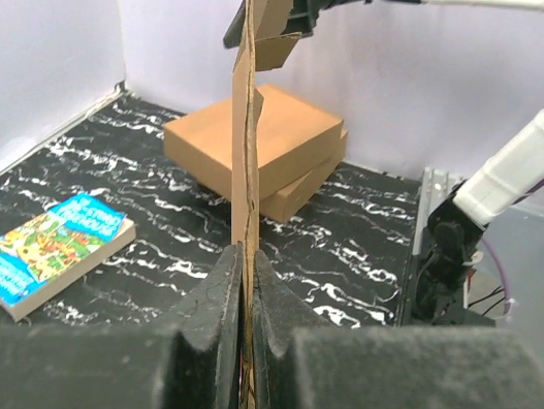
Which of the two, the surface at (191, 31) or the surface at (390, 324), is further from the camera? the surface at (191, 31)
Which of the two, the surface at (530, 329) or the surface at (170, 34), is further from the camera? the surface at (170, 34)
Is the surface at (57, 149) in excess of 100 cm from the lens? no
I want to know how far the surface at (323, 128) is from the camera. A rough figure will do. 70 cm
What's the camera depth reading for the surface at (209, 119)? A rough figure will do. 68 cm
Estimate the true distance between the surface at (57, 149) and the surface at (170, 34). A rough figure will do. 35 cm
